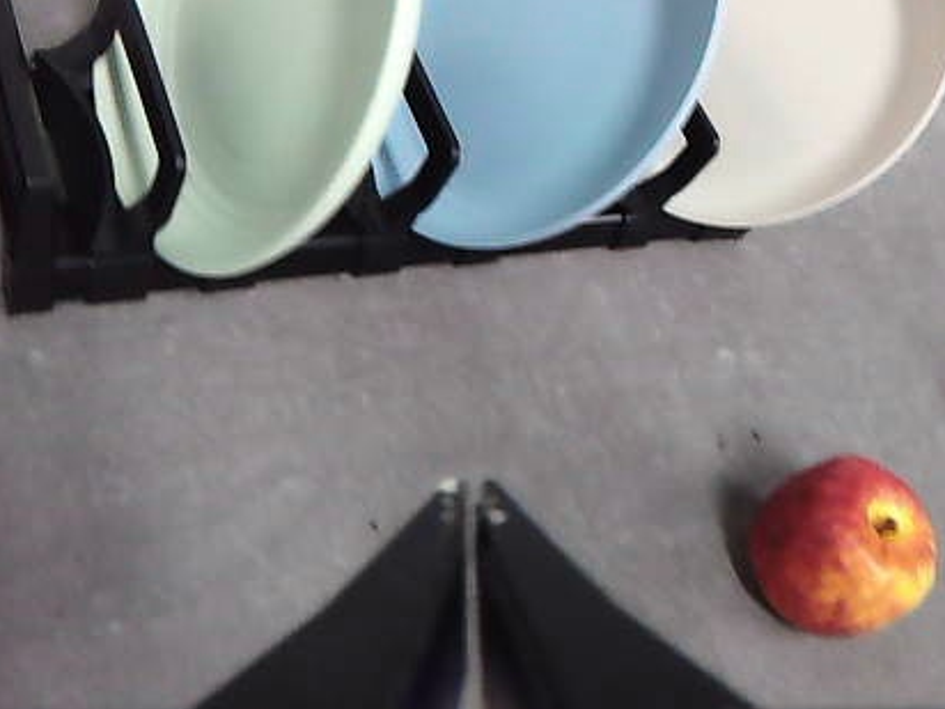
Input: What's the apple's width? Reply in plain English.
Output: Around 8.0 centimeters, I'd say.
